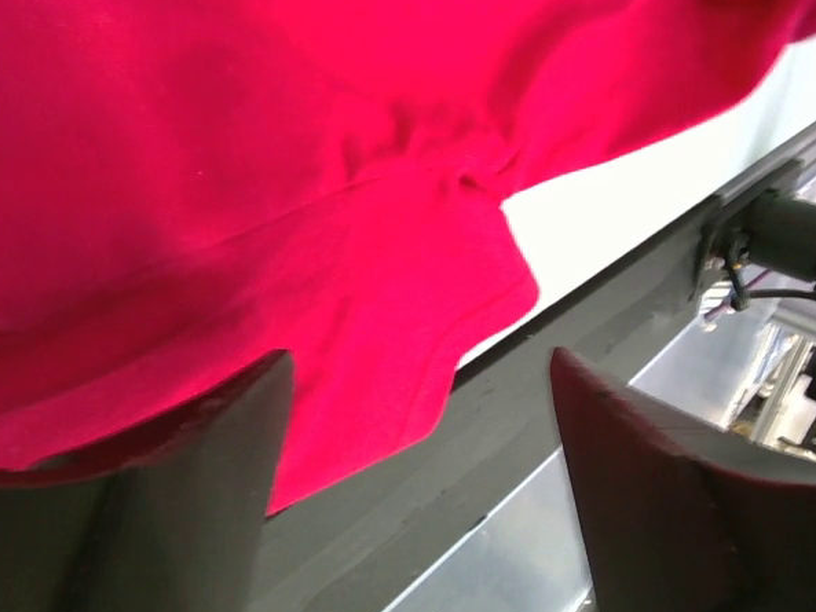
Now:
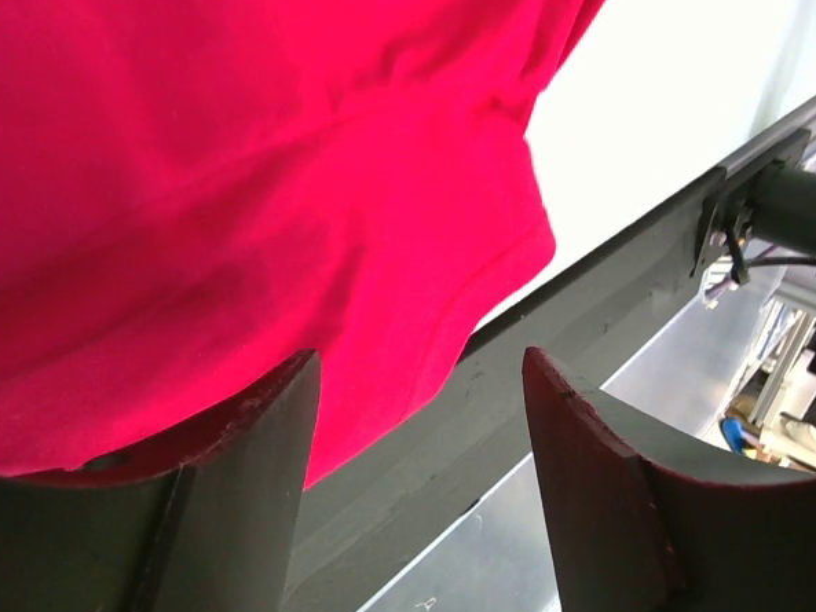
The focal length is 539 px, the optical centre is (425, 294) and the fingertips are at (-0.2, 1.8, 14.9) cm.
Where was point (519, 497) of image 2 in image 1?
[523, 516]
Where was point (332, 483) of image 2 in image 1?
[350, 494]
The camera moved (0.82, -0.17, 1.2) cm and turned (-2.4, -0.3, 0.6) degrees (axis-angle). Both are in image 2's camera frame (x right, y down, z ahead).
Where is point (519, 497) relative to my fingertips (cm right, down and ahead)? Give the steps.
Match in image 1: (523, 516)
Lens distortion: small, but there's too little parallax to triangulate reliably
Depth by eye ≈ 36.9 cm
Right of the camera = (x - centre x) × depth / focal length = (519 - 425) × 36.9 / 539 = 6.4 cm
Down from the camera = (y - centre y) × depth / focal length = (497 - 294) × 36.9 / 539 = 13.9 cm
From the fingertips = (right, down, depth) - fingertips = (6.4, 13.9, 36.9) - (-0.2, 1.8, 14.9) = (6.6, 12.1, 22.0) cm
Between the fingers? no
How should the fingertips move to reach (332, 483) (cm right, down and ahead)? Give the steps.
Match in image 1: (350, 494)
Lens distortion: small
With the camera's turn undone = (350, 494) rotated by (2.4, 0.3, -0.6) degrees = (356, 469)
Parallax in x = 356 - 332 = 24 px
Pixels from centre = 356 - 425 = -69 px
Depth = (focal length × move right - pixels from centre × move ahead) / parallax = (539 × 0.82 - (-69) × 1.2) / 24 = (441.98 - (-82.8)) / 24 = 524.78 / 24 = 21.9 cm
Right of the camera = (x - centre x) × depth / focal length = (332 - 425) × 21.9 / 539 = -3.8 cm
Down from the camera = (y - centre y) × depth / focal length = (483 - 294) × 21.9 / 539 = 7.7 cm
From the fingertips = (right, down, depth) - fingertips = (-3.8, 7.7, 21.9) - (-0.2, 1.8, 14.9) = (-3.6, 5.9, 7.0) cm
Between the fingers? no
